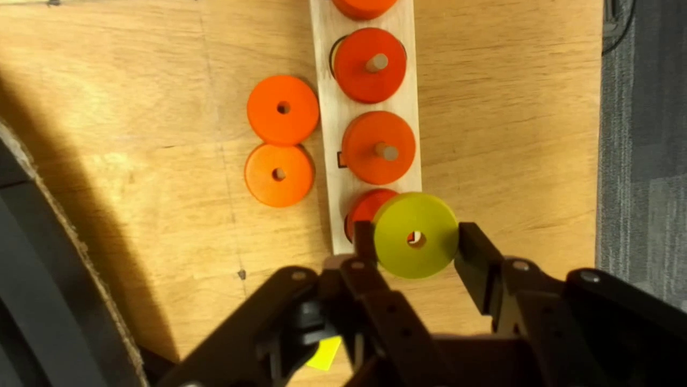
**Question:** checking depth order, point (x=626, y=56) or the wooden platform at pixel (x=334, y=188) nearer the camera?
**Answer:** wooden platform at pixel (x=334, y=188)

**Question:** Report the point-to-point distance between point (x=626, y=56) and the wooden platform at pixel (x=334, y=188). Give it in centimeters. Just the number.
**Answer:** 136.0

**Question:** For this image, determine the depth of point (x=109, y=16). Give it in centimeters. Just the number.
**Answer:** 19.8

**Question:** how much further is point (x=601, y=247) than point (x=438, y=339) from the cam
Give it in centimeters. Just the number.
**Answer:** 120.5

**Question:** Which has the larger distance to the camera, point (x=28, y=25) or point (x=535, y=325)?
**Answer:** point (x=28, y=25)

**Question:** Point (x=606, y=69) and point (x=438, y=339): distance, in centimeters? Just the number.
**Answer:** 139.9

